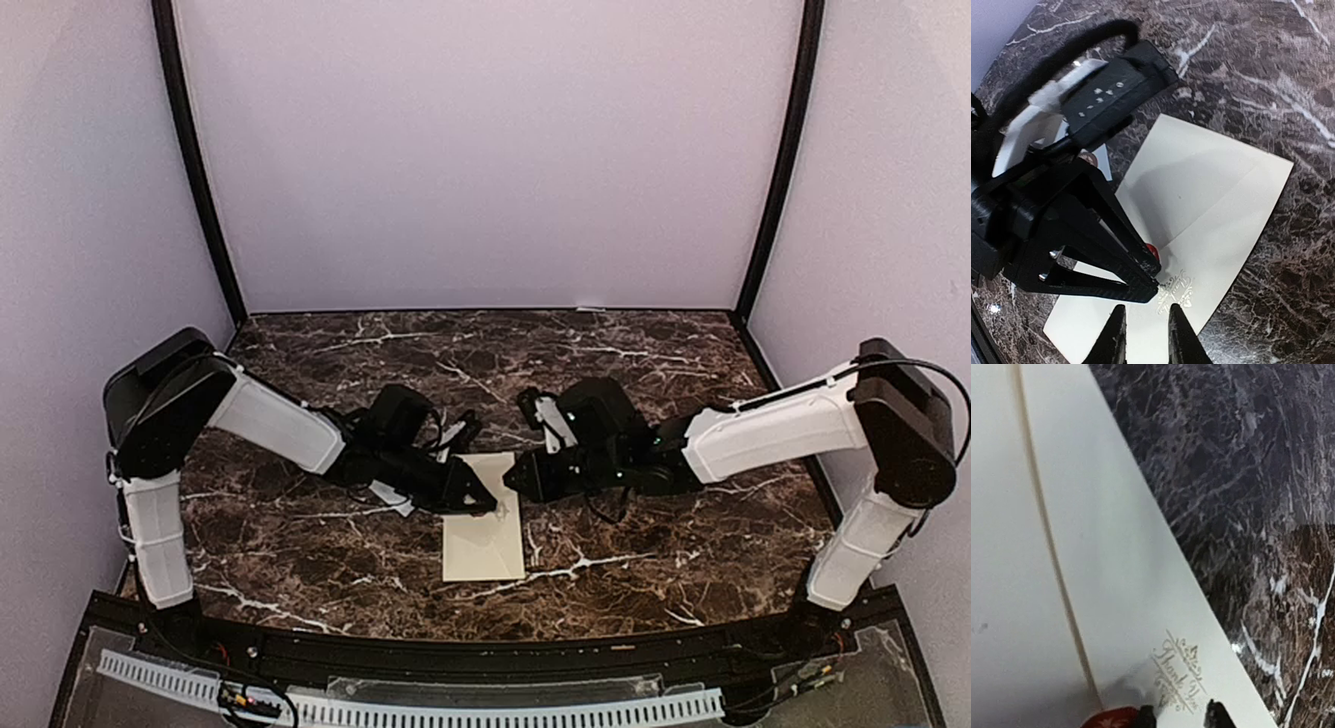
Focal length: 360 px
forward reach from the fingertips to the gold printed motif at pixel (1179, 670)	2 centimetres
